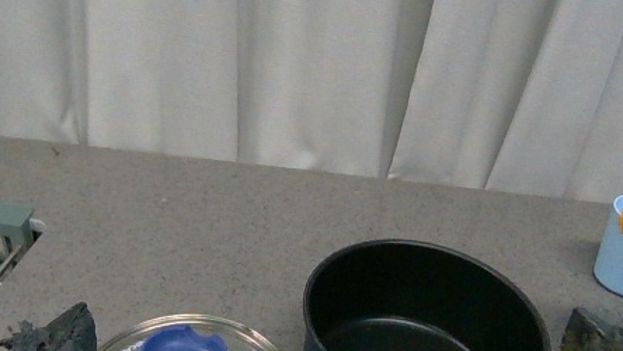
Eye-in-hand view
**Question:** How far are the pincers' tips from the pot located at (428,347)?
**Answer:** Around 394 mm

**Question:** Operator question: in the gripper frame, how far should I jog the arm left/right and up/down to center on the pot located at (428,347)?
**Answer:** Right: 121 mm, then down: 257 mm

